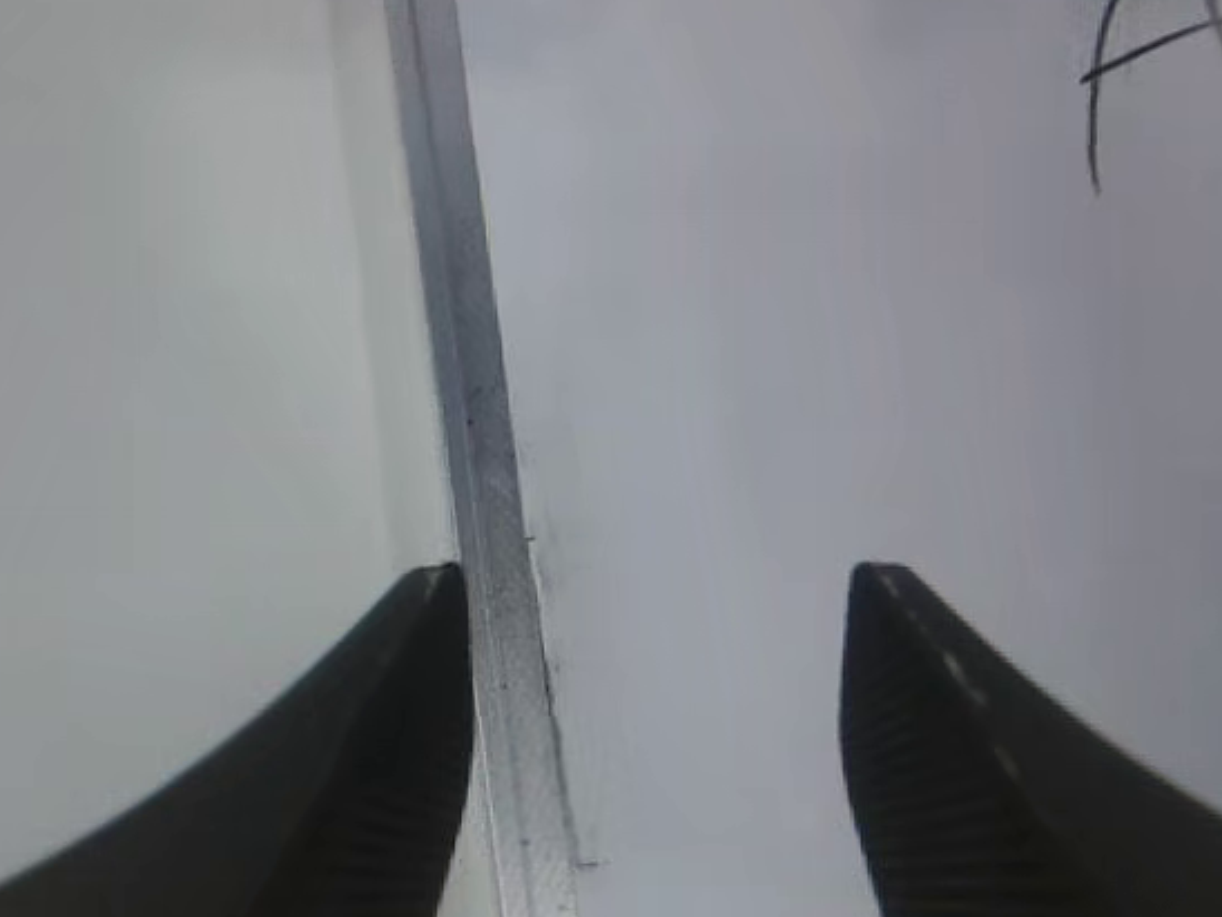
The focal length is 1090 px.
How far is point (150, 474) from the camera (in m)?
0.258
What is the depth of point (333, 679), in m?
0.091
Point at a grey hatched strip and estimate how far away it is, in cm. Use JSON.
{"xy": [520, 764], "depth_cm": 25.5}
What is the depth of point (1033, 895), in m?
0.069
